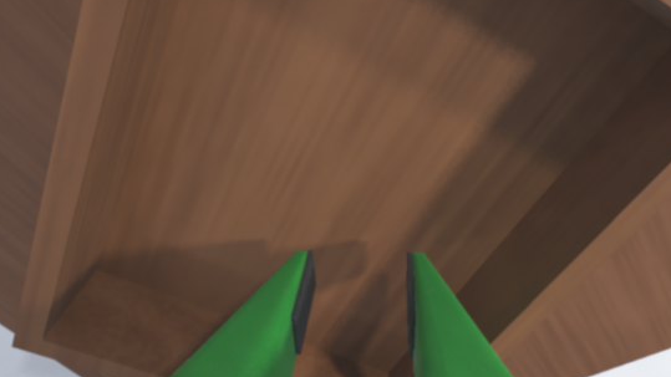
> Does the tray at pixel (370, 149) lie closer than 2 cm to the tips of the claw? Answer yes or no.
no
> How far ahead of the fingertips is the spot at pixel (98, 278), measured along the gripper's pointing direction (centimetres)?
Still 0.9 cm.
> Depth of the spot at pixel (166, 110) from the viewer (centimetres)?
That's 14.2 cm.
> How far ahead of the fingertips is the spot at pixel (303, 139), measured along the gripper's pointing direction (centimetres)?
The spot at pixel (303, 139) is 1.1 cm ahead.
> To get the spot at pixel (303, 139) straight ahead of the gripper, up or down in its camera view?
The answer is up.
> quick check: the spot at pixel (98, 278) left or right of the tool tip
Left, as far as I can tell.
> In this wrist-cam shot, is the spot at pixel (166, 110) right of the fingers? Answer yes or no.
no
